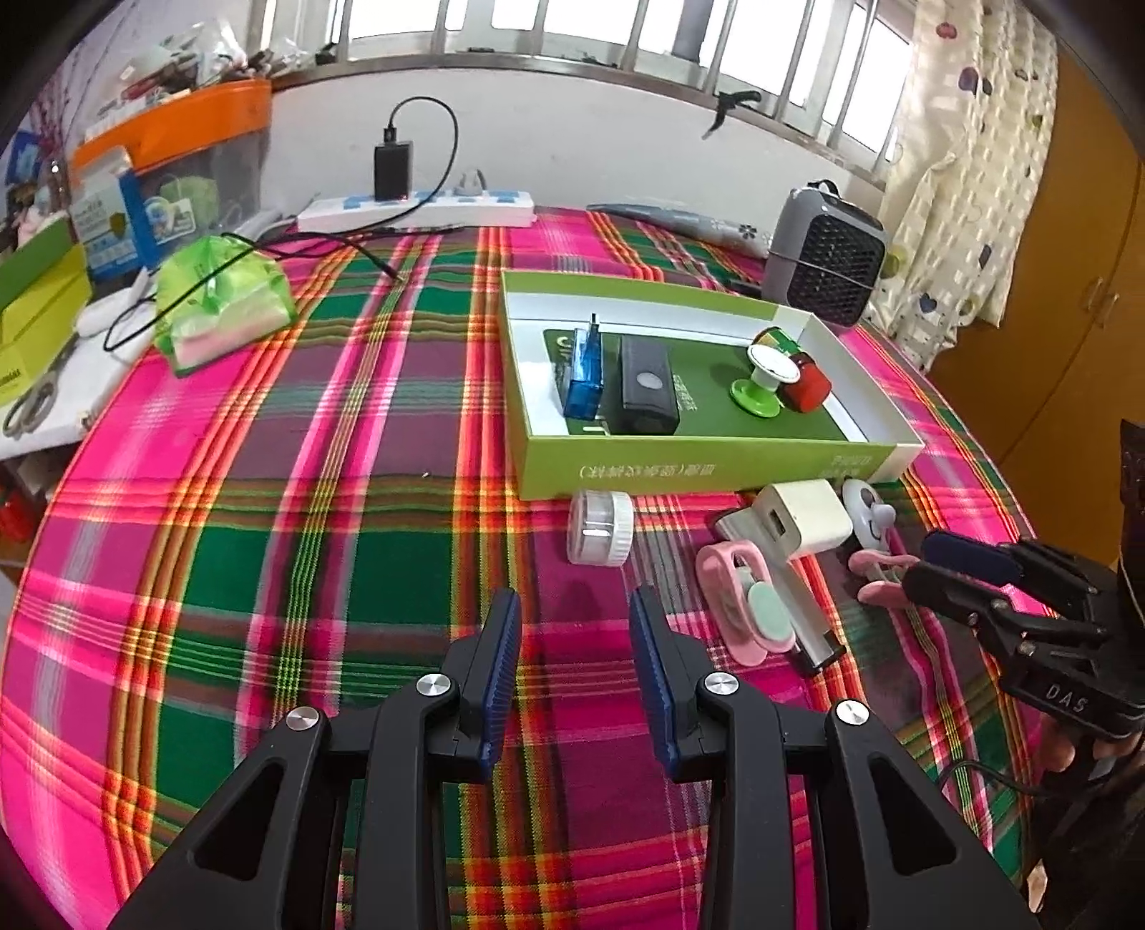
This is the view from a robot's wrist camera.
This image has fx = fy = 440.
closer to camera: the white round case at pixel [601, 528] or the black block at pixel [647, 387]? The closer one is the white round case.
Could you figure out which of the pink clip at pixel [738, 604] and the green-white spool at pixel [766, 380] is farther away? That's the green-white spool.
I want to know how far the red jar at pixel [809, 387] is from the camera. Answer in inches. 9.2 in from the camera.
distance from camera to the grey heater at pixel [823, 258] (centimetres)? 29.6 cm, roughly.
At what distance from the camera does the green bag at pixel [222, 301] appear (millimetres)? Approximately 180 mm.
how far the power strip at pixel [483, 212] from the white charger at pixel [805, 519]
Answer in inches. Looks like 15.9 in.
